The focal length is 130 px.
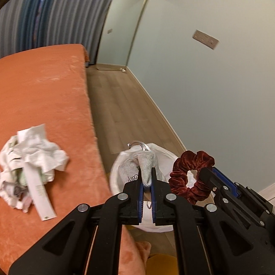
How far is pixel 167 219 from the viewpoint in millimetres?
64

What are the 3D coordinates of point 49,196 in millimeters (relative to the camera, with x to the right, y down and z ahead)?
(-221, 145, 242)

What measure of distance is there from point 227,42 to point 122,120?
108.6 centimetres

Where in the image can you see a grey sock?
(146, 165)

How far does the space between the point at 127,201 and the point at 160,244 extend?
829mm

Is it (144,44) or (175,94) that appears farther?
(144,44)

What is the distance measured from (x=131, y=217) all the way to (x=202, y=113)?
3.208 ft

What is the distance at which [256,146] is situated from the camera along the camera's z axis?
1.768 ft

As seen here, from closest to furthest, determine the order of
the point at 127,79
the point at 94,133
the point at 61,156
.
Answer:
the point at 61,156 < the point at 94,133 < the point at 127,79

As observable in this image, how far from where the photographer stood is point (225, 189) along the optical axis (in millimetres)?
102

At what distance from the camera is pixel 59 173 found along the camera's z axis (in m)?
0.29

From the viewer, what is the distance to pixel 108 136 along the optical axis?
3.331 ft

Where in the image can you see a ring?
(191,177)

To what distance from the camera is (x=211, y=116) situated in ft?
2.69

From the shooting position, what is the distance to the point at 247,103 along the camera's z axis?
553mm

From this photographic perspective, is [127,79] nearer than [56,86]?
No

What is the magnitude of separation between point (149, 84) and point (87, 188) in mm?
1365

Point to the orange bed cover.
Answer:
(30,95)

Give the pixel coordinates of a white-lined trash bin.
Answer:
(116,169)

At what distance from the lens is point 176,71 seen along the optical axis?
1.03m

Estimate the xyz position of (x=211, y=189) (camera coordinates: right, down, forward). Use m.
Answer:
(0.082, 0.059, 0.122)
